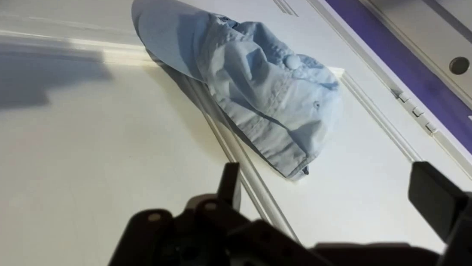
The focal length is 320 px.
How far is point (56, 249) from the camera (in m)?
0.20
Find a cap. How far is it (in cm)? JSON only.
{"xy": [263, 88], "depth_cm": 28.7}
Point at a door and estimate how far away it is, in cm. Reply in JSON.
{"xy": [96, 160], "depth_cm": 25.3}
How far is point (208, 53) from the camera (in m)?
0.30
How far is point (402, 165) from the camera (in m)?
0.51
